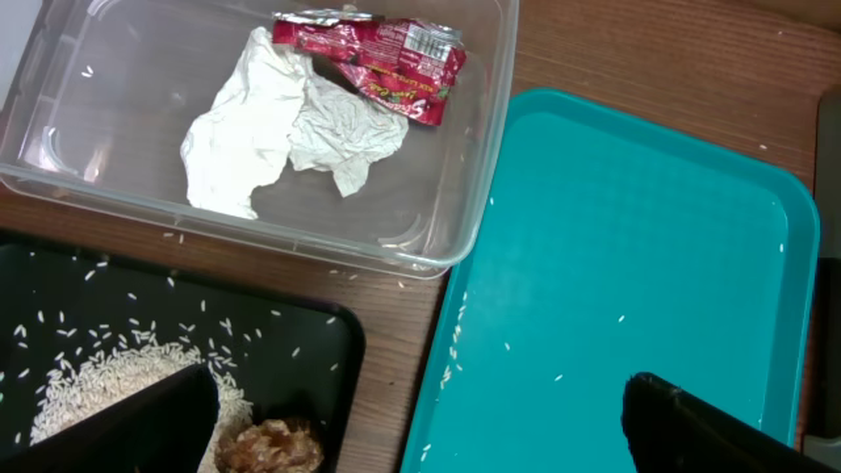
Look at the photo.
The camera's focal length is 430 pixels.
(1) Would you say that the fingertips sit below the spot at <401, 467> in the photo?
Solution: no
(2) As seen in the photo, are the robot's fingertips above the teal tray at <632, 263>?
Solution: no
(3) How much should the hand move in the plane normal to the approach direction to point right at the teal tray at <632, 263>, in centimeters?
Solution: right: 17.6 centimeters, down: 10.2 centimeters
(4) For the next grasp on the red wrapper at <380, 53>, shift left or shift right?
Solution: left
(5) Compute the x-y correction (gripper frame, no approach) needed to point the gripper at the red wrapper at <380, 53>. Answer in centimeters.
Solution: left: 3.0 centimeters, up: 5.6 centimeters
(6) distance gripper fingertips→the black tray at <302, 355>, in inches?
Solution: approximately 9.2 inches
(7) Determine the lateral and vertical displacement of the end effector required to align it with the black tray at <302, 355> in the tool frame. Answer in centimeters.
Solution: left: 8.5 centimeters, down: 13.8 centimeters
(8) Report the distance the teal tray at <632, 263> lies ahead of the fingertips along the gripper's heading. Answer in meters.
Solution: approximately 0.237 meters
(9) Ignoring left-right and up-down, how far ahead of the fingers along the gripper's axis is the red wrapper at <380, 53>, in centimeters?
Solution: approximately 26.7 centimeters
